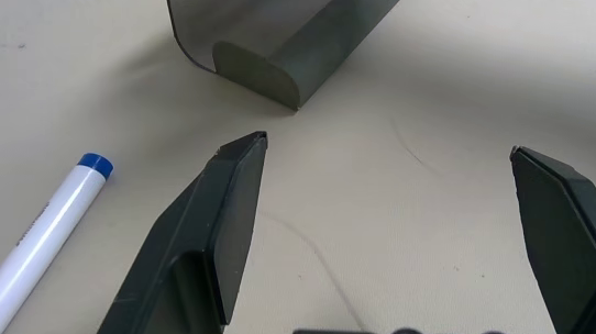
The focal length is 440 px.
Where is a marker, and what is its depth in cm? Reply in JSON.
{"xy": [35, 251], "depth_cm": 16.7}
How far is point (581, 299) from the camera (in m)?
0.086
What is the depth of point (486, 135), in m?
0.235
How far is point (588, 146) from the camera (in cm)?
23.5
